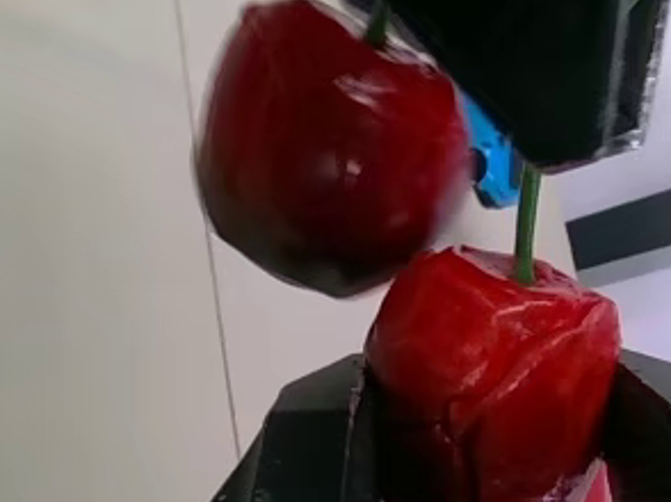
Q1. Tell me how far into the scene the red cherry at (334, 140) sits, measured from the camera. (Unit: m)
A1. 0.086

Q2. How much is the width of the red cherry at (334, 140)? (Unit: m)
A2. 0.028

